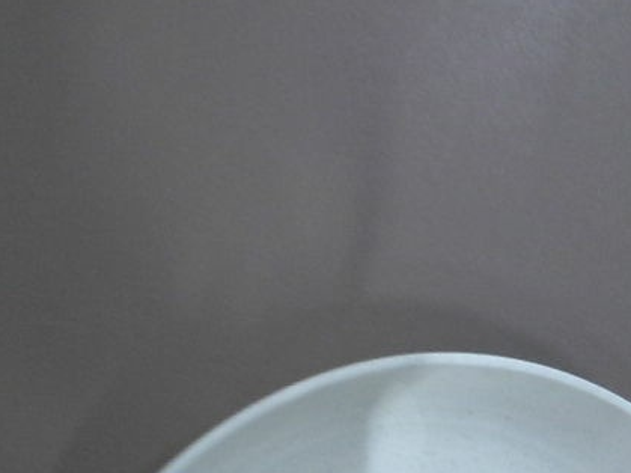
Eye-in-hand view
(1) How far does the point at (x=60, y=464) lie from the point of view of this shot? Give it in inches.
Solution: 6.8 inches.
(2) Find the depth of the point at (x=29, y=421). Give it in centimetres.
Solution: 17.2 centimetres.
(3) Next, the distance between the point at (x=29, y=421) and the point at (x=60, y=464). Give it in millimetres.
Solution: 14 millimetres.
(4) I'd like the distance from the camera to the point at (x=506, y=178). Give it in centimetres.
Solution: 19.8 centimetres.
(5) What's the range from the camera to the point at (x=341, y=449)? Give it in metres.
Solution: 0.174 metres.
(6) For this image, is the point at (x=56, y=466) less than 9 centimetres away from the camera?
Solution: No.
